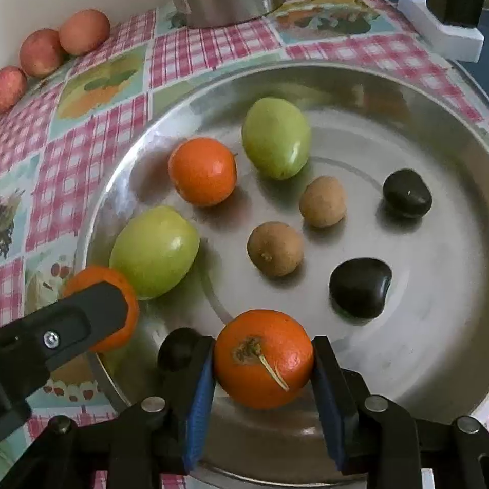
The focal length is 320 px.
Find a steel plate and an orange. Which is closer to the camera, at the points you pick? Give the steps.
Steel plate: pixel (448, 343), depth ≈ 12.8 cm
Orange: pixel (200, 165), depth ≈ 15.3 cm
Compare the depths: 12.8 < 15.3
Answer: steel plate
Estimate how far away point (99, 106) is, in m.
0.247
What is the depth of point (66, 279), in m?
0.187
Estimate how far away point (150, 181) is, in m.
0.181
